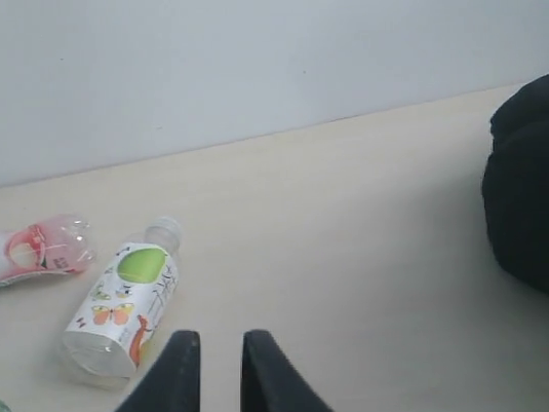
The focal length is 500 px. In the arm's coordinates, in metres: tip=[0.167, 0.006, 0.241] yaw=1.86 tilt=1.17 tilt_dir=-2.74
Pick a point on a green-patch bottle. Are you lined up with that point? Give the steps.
Green-patch bottle: pixel (122, 302)
Where the gripper would land if lowered vertically: below the image
Offset right in the image ≈ -0.140 m
Offset up in the image ≈ 0.210 m
Image right, in the arm's axes = (cos(yaw), sin(yaw)) = (cos(1.86), sin(1.86)) = (-0.285, 0.958)
Image up, in the arm's axes = (-sin(yaw), cos(yaw)) = (-0.958, -0.285)
Move = offset right * image right + offset up * image up = -0.140 * (-0.285, 0.958) + 0.210 * (-0.958, -0.285) = (-0.161, -0.194) m
Goal = tip + move = (0.167, 0.006) + (-0.161, -0.194) = (0.006, -0.188) m
Distance to move = sqrt((-0.161)^2 + (-0.194)^2) = 0.252 m
Lined up (within 0.02 m)? 0.252 >= 0.02, so no
